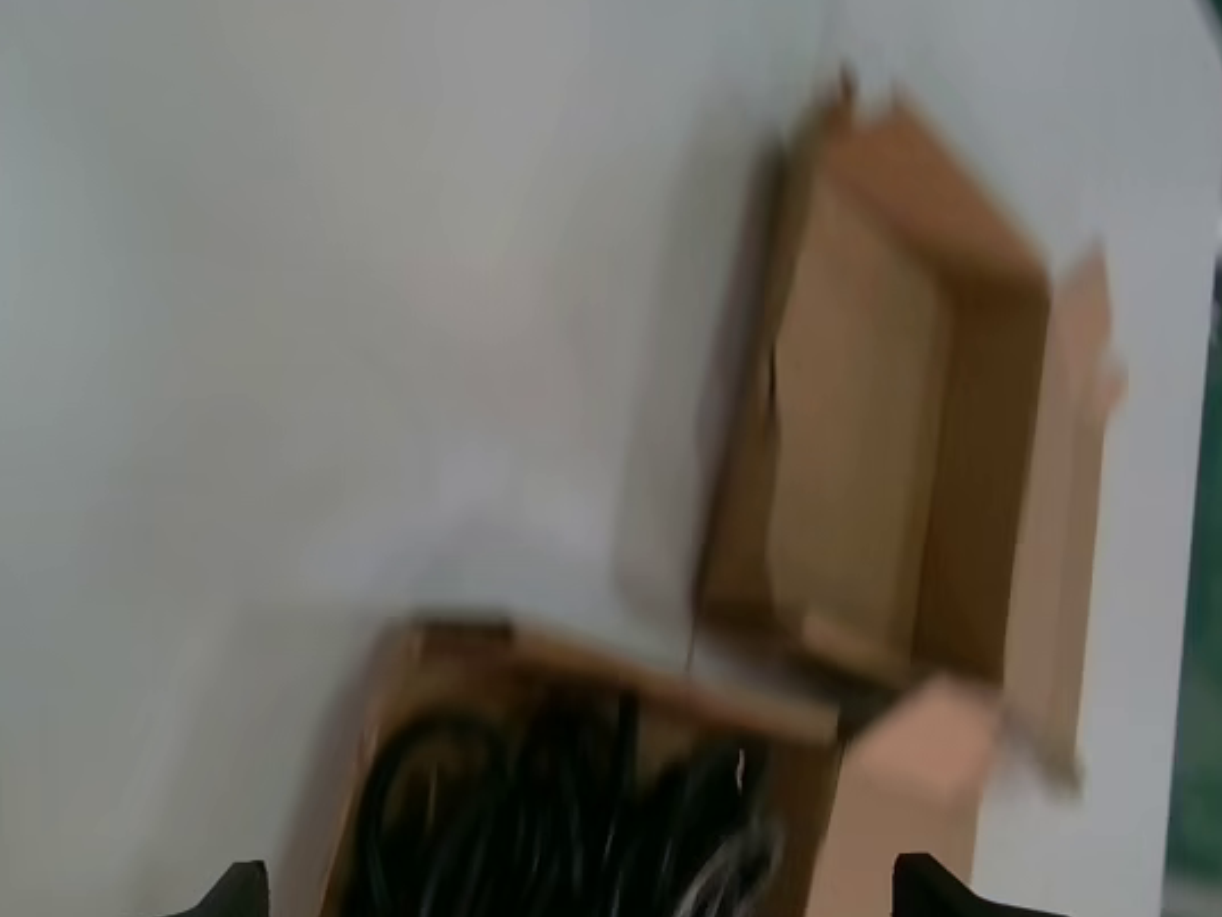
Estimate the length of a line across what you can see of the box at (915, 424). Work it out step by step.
True span ≈ 27.8 cm
Edge pixels: (875, 754), (949, 154)
Span in the image = sqrt((949 - 875)^2 + (754 - 154)^2) = 605 px
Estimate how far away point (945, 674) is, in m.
0.452
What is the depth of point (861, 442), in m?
0.448
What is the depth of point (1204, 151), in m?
0.801
